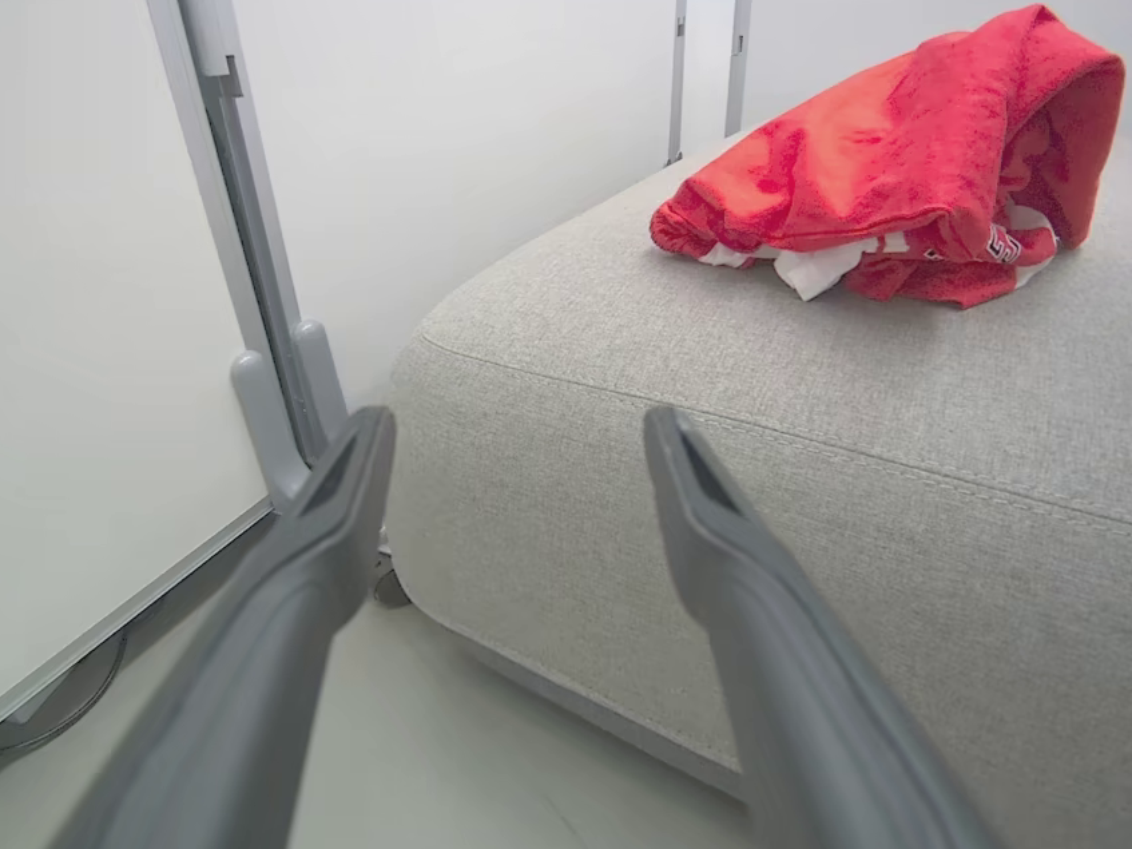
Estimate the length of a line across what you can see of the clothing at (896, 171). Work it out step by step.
Real size: about 14.5 cm
Endpoints: (852, 77), (960, 307)
Size in the image = sqrt((960 - 852)^2 + (307 - 77)^2) = 254 px
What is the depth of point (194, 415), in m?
0.60
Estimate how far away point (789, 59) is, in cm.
129.7
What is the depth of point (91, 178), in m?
0.48
